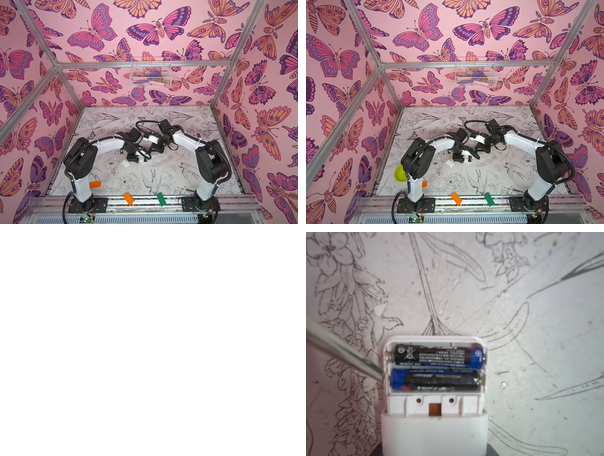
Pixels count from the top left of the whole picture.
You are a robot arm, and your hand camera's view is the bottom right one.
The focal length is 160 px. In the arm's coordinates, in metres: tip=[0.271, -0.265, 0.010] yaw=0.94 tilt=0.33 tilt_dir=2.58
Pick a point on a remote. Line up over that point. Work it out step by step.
Remote: at (434, 444)
Spot straight below the gripper: (433, 454)
Error right in the picture: about 0.001 m
Error up in the picture: about 0.017 m
Picture right, in the arm's axes = (cos(yaw), sin(yaw)) = (cos(0.94), sin(0.94)) = (0.590, 0.808)
Picture up, in the arm's axes = (-sin(yaw), cos(yaw)) = (-0.808, 0.590)
Move = error right * picture right + error up * picture up = 0.001 * (0.590, 0.808) + 0.017 * (-0.808, 0.590) = (-0.013, 0.011) m
New position = tip + move = (0.271, -0.265) + (-0.013, 0.011) = (0.258, -0.254) m
Length of the move = sqrt((-0.013)^2 + 0.011^2) = 0.017 m
Lined up before the move (within 0.02 m)? 0.017 < 0.02, so yes
